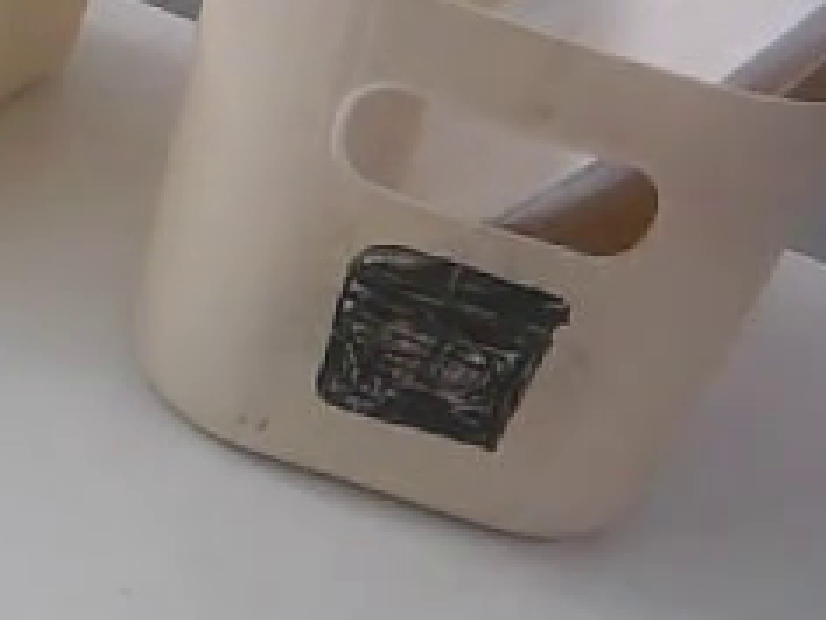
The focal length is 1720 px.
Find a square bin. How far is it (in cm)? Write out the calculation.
Position in the image: (498, 239)
Edges: (197, 57), (778, 251)
Size in pixels = sqrt((778 - 197)^2 + (251 - 57)^2) = 613 px
Real size ≈ 15.3 cm
Depth = focal length * real size / size in pixels = 1720 * 15.3 / 613 = 42.9 cm
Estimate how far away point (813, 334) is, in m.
0.667
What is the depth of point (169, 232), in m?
0.465
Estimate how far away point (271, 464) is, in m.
0.485
